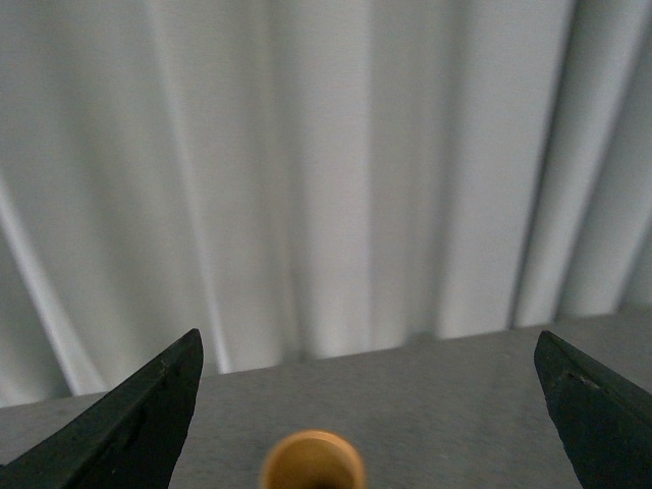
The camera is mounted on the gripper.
Prompt: i need the depth for the spot at 547,266
[meters] Tell me briefly.
Response: Maybe 0.60 metres.

Prompt: What's the depth to the spot at 262,177 in meters? Tell me briefly.
Response: Estimated at 0.47 metres.

Prompt: 0.34 metres: is the spot at 334,397 farther than that from the camera? Yes or no?
Response: yes

Prompt: which one closer to camera, the spot at 405,295 or the spot at 539,42? Answer in a sentence.
Response: That's the spot at 539,42.

Prompt: How far back from the lens is the spot at 513,139 in meters? Answer in a sentence.
Response: I'd say 0.49 metres.

Prompt: How far does the camera sit from the spot at 20,418 in meters? Answer in a sentence.
Response: It's 0.56 metres away.

